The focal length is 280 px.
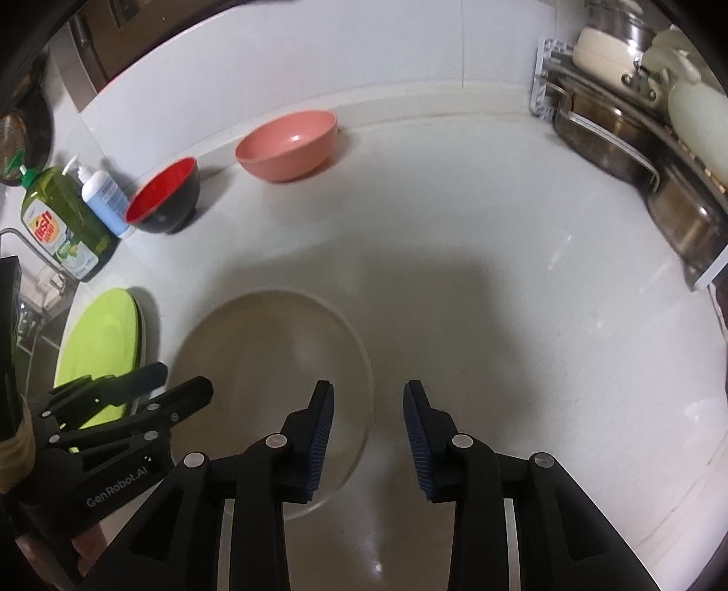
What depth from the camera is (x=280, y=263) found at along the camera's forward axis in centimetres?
24.0

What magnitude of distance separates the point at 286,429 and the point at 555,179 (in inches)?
14.46

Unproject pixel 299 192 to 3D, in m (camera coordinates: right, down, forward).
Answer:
(-0.078, -0.136, 0.288)

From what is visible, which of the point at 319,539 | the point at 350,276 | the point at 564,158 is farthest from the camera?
the point at 564,158

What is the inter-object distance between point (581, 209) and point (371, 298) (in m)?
0.257

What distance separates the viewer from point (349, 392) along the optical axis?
16.4 centimetres

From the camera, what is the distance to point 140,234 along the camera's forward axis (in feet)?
1.073

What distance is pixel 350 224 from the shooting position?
251 mm

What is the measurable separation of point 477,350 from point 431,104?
1.236 ft

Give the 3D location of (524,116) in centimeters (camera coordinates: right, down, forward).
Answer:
(27.5, -34.5, 34.4)

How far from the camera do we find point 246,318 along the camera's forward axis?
6.77 inches

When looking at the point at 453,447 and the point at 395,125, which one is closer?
the point at 453,447

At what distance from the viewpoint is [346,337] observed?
163mm

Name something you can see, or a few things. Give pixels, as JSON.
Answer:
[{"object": "white pump bottle", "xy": [103, 196]}]

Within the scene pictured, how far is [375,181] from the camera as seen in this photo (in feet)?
0.915

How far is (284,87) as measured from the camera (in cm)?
28.3

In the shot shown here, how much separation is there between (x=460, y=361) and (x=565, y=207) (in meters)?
0.219

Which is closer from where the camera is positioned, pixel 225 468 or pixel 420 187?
pixel 225 468
